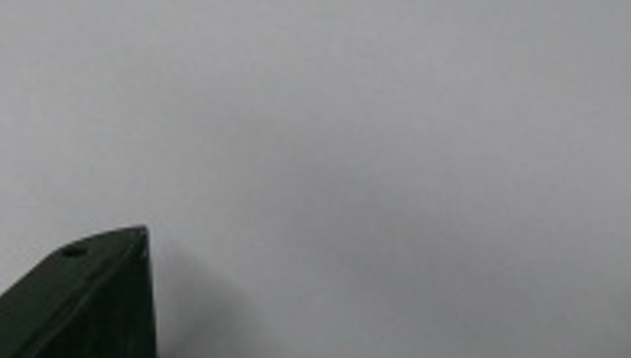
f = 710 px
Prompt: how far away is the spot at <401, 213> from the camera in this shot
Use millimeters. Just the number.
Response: 112

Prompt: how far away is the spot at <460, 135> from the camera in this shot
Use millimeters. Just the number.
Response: 120

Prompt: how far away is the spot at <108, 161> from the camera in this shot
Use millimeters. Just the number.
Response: 121

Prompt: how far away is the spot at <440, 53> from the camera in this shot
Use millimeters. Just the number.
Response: 129

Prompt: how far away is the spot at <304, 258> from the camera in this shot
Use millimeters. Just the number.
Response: 109

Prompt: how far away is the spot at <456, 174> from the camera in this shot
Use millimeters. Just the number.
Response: 116

